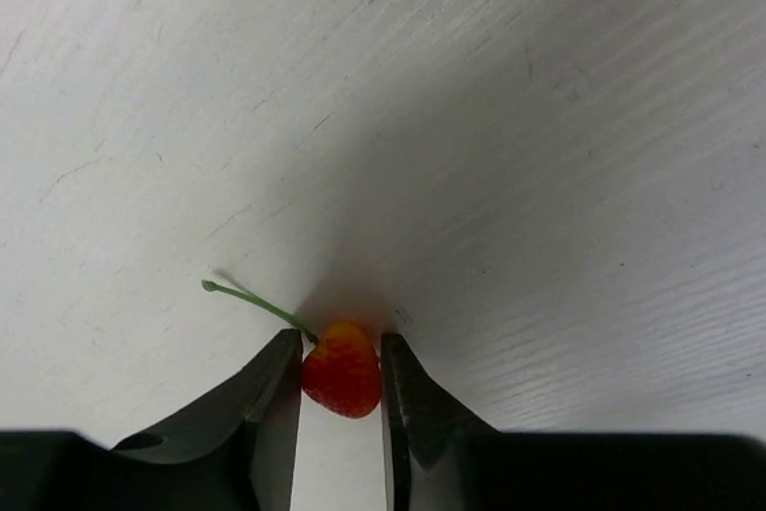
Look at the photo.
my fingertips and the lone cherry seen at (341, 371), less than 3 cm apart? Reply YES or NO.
YES
